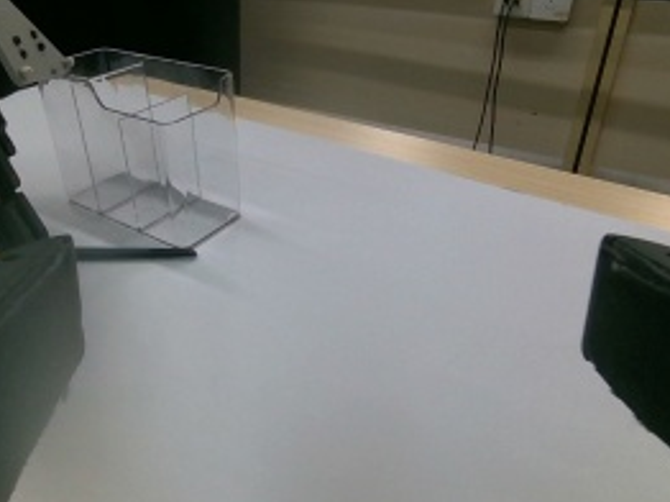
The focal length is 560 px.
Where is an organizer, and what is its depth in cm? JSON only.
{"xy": [154, 139], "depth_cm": 31.4}
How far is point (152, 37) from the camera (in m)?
1.229
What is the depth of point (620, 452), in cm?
21.8
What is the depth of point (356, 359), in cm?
26.7
